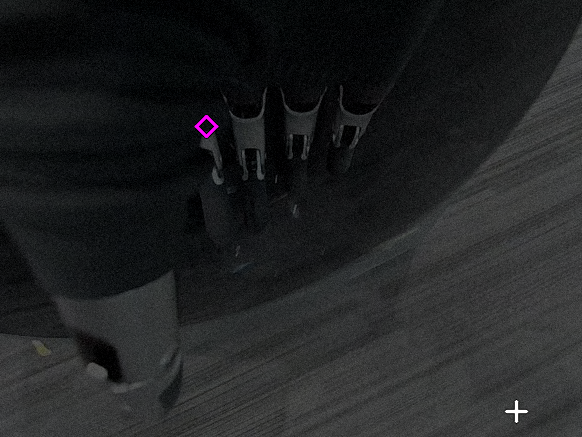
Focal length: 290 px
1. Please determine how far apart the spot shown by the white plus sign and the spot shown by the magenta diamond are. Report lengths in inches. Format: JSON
{"answer_in": 25.4}
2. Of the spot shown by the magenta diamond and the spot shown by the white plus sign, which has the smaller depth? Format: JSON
{"answer": "spot shown by the magenta diamond"}
